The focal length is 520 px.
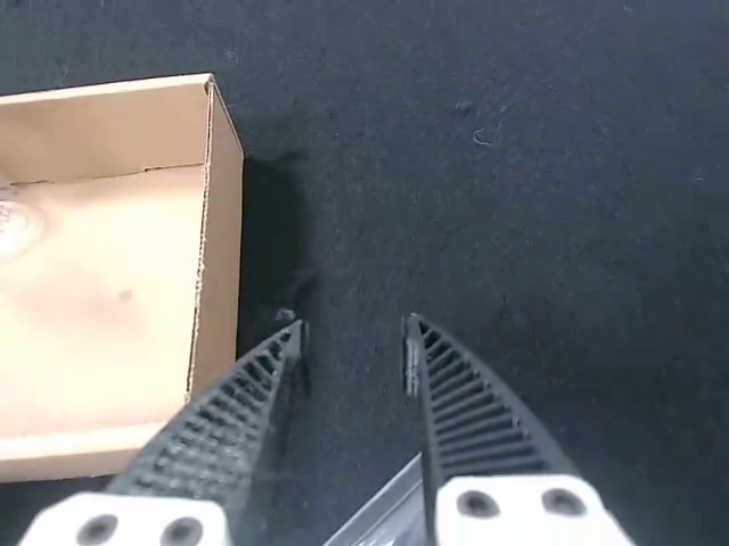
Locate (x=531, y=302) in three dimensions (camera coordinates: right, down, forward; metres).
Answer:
(0.070, 0.014, 0.210)

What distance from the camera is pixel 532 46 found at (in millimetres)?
272

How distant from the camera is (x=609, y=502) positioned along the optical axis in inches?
6.83

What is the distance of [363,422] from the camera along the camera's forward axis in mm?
196

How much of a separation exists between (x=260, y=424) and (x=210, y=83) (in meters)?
0.167

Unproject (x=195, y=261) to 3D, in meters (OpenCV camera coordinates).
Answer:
(-0.074, -0.003, 0.233)

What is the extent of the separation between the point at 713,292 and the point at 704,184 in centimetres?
5.2

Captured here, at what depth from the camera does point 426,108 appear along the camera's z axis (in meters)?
0.262

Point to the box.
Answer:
[218, 228]

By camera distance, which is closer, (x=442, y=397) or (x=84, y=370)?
(x=442, y=397)

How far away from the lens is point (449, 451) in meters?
0.091

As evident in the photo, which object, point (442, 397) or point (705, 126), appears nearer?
point (442, 397)

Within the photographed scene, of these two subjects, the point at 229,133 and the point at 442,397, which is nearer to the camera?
the point at 442,397

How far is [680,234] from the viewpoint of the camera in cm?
21.5

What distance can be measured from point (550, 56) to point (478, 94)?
44 millimetres

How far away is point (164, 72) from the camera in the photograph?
0.975 feet

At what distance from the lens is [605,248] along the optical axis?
0.709 feet

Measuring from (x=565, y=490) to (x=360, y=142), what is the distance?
205mm
